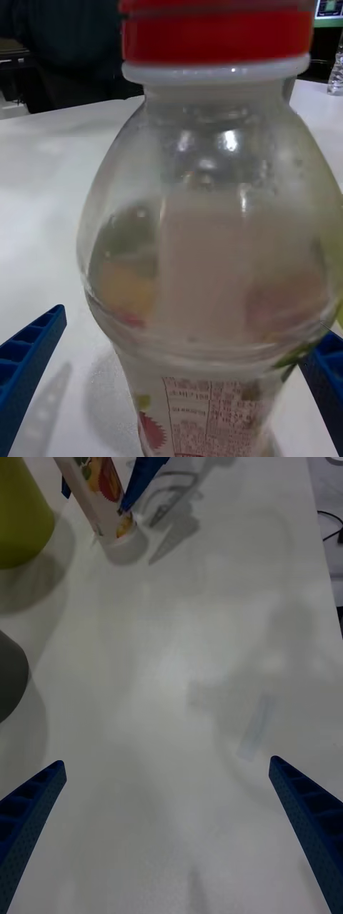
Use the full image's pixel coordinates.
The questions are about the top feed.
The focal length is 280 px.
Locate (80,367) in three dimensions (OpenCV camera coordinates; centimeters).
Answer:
(-6.3, 9.7, 19.7)

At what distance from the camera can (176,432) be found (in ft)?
0.281

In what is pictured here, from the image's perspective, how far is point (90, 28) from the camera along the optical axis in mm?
812

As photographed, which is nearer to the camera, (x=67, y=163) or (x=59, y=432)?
(x=59, y=432)

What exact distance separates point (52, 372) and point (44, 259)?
5.06 inches

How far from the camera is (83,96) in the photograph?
3.150ft

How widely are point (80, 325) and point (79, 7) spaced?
0.922 metres

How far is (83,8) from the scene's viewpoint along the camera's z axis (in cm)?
78.8

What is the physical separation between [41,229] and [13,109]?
243.0 cm

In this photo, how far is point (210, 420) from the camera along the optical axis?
0.077 meters

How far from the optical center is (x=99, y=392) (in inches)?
7.21

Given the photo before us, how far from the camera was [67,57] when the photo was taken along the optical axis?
85.2 centimetres

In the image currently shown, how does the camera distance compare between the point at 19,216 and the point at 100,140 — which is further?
the point at 100,140

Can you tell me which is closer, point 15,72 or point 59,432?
point 59,432

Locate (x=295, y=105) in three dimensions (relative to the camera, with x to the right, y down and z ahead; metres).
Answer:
(0.318, -0.315, 0.698)

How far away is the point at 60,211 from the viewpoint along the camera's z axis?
0.369m

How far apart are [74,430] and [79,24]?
98.5 centimetres
